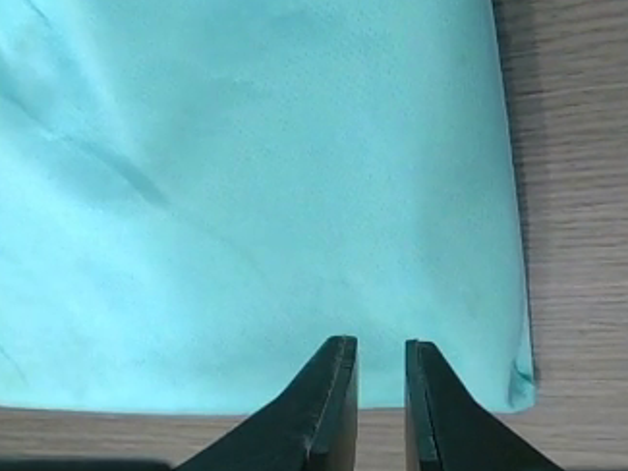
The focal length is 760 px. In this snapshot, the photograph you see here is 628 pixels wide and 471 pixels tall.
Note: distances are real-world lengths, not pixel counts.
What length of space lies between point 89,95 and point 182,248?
0.049 metres

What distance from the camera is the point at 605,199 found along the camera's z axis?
0.187m

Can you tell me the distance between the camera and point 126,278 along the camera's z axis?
0.242m

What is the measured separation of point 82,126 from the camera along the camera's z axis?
222mm

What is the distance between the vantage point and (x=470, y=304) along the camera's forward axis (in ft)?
0.657

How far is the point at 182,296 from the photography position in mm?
235

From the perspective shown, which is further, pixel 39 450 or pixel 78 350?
pixel 39 450

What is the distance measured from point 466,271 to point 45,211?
132mm

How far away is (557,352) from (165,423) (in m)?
0.147

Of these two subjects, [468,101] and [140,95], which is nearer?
[468,101]

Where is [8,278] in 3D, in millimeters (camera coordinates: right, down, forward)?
(-101, 15, 261)

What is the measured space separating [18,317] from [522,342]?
17.0 centimetres

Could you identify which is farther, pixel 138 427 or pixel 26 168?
pixel 138 427

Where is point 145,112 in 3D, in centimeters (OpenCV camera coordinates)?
(-4.5, -3.3, 21.2)

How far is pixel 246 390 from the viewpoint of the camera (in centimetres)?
24.0

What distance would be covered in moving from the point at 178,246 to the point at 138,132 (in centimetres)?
3.5

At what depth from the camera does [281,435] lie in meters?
0.093

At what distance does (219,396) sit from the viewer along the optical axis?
0.244m

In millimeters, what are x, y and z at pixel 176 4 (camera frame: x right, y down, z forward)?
(-34, -58, 198)

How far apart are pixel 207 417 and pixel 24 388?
0.220 feet

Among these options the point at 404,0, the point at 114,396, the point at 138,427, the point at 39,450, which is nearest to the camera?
the point at 404,0

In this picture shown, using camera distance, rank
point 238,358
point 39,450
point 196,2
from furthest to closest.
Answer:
point 39,450 > point 238,358 > point 196,2

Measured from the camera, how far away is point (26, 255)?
0.254 m
